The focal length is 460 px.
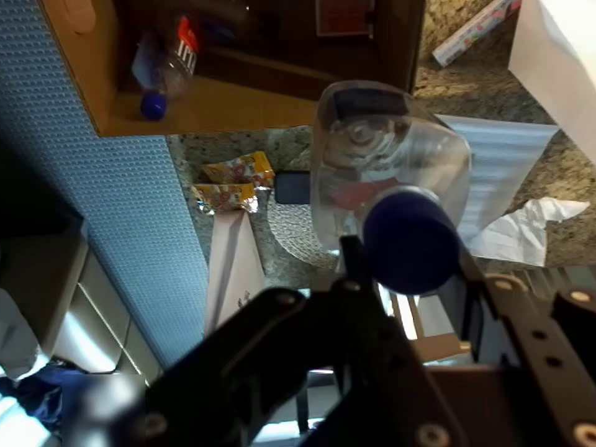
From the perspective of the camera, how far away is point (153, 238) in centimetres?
230.9

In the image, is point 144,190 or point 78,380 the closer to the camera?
point 144,190

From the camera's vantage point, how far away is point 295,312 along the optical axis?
115mm

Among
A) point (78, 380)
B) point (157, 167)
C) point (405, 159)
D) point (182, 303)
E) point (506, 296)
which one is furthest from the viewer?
point (182, 303)

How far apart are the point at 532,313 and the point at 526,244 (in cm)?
91.6

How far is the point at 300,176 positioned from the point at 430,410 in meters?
0.734

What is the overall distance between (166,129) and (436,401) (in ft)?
1.812

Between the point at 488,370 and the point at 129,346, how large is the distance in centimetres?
280.5

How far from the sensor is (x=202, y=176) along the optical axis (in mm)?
801

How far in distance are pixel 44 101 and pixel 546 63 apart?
1.747 metres

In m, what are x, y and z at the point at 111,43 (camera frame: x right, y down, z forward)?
(-0.251, -0.244, 0.629)

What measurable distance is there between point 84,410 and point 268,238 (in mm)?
2103

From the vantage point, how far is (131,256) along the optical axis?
2.393 meters

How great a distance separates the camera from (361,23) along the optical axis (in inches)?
28.31

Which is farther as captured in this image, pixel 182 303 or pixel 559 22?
pixel 182 303

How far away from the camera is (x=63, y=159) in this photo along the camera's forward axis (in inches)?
76.85

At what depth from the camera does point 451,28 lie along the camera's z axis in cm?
75.3

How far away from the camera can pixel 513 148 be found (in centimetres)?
78.2

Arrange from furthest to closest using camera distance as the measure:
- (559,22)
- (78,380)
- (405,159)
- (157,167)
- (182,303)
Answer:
(182,303), (78,380), (157,167), (559,22), (405,159)

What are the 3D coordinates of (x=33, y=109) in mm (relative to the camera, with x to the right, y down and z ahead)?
(-1001, -433, 1786)

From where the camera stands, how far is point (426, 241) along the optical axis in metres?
0.147

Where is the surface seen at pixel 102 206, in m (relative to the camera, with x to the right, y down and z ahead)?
(-0.899, -0.079, 2.146)

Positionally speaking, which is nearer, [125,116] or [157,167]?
[125,116]
